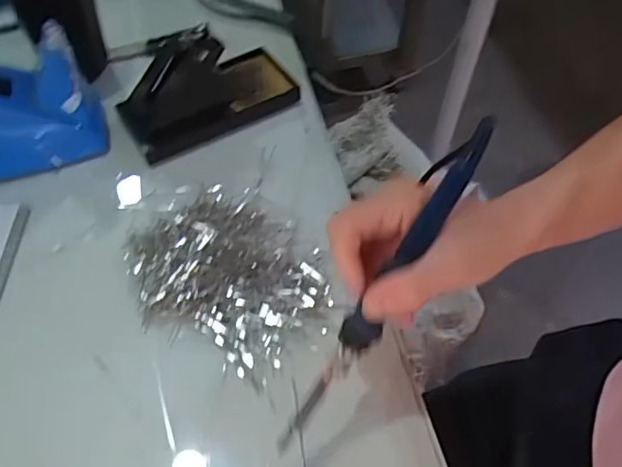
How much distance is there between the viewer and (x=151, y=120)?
20.13 inches

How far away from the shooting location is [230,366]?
390 millimetres

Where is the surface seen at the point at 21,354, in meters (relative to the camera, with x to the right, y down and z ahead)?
(-0.206, 0.086, 0.384)

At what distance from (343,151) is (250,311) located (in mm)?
658

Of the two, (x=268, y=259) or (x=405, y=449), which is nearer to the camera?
(x=405, y=449)

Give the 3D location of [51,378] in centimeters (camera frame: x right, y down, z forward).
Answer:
(-18.0, 10.0, 37.6)

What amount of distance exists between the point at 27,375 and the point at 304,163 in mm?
287

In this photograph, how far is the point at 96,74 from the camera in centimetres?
58.9

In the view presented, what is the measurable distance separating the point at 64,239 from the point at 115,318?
0.092 meters

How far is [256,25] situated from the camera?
23.94 inches

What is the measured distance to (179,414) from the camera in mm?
369

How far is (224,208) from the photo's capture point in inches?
18.27

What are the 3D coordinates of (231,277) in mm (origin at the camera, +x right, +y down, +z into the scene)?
(-61, 33, 425)

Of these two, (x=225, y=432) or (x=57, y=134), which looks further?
(x=57, y=134)

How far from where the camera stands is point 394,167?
0.995 metres

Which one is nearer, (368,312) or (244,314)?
(368,312)

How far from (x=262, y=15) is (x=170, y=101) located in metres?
0.178

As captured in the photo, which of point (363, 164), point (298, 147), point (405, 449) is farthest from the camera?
point (363, 164)

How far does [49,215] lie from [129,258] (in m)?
0.089

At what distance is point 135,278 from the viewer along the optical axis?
422 millimetres

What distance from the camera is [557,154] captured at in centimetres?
249.1

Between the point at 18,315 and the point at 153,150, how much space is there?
7.33 inches

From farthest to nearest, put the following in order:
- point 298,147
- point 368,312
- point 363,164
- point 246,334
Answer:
point 363,164
point 298,147
point 246,334
point 368,312
